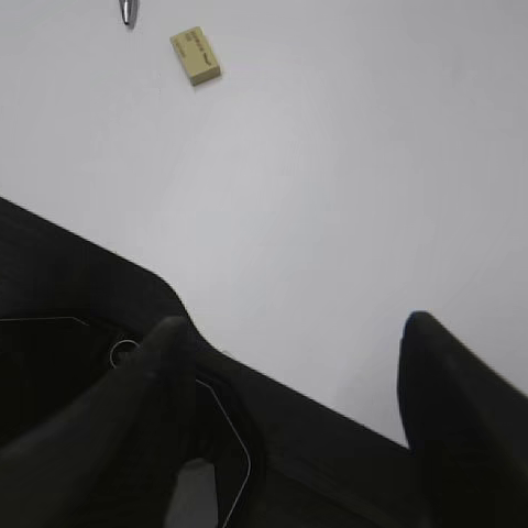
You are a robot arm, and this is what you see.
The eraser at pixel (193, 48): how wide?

2 centimeters wide.

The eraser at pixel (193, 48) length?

About 3 centimeters, I think.

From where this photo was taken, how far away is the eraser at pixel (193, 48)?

The depth is 35 centimeters.

